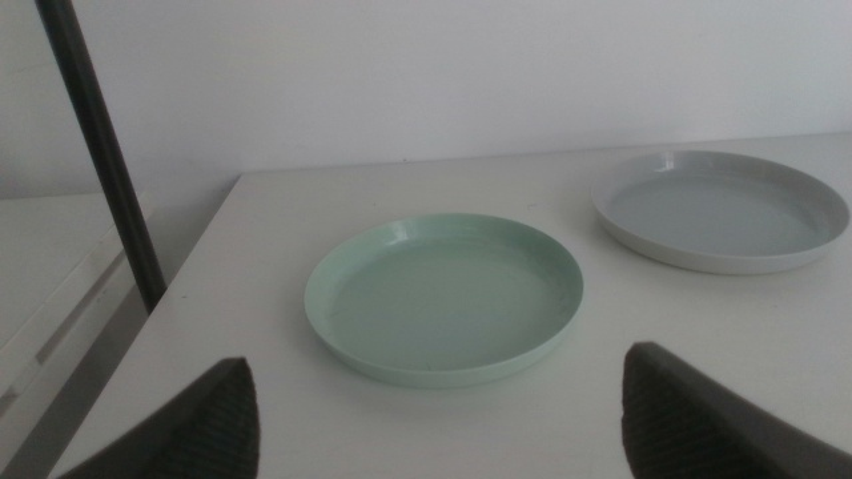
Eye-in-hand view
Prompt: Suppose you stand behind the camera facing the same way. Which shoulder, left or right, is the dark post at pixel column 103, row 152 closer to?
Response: left

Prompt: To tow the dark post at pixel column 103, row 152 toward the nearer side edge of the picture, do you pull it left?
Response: yes

